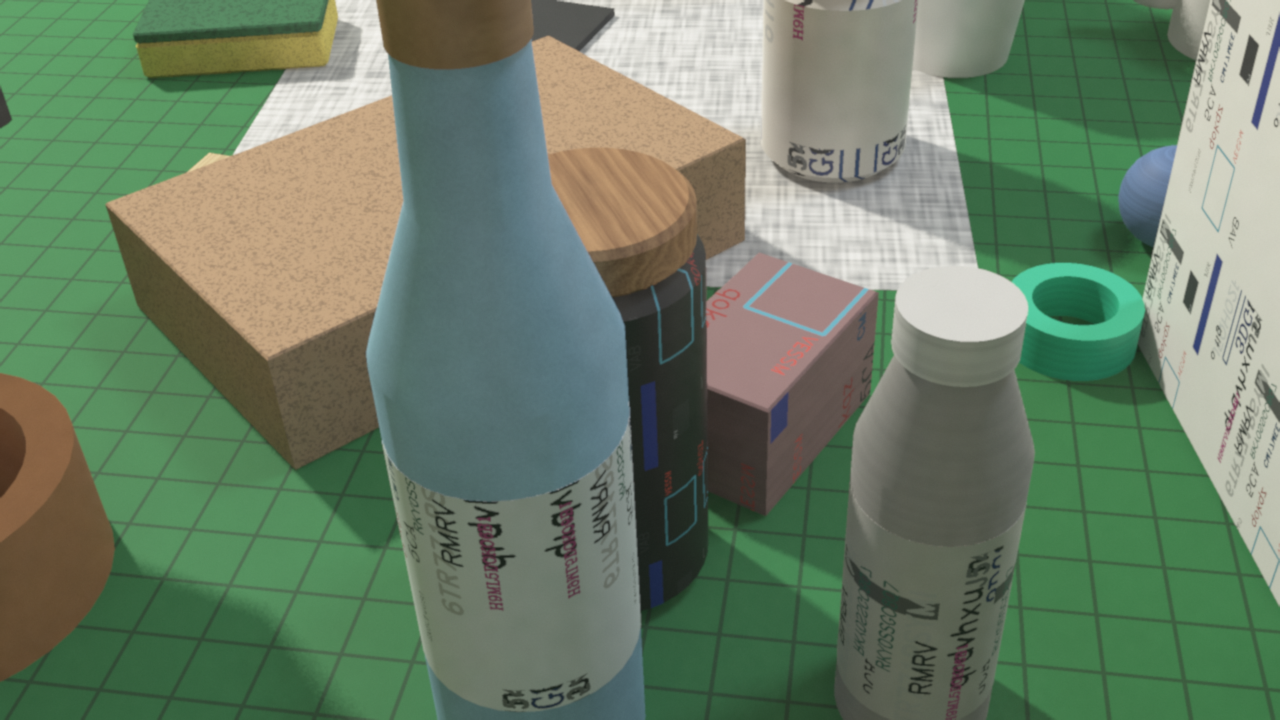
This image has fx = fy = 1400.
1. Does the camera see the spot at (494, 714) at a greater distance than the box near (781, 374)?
No
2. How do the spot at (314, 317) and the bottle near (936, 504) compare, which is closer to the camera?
The bottle near (936, 504)
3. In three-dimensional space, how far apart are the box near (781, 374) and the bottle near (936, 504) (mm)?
128 millimeters
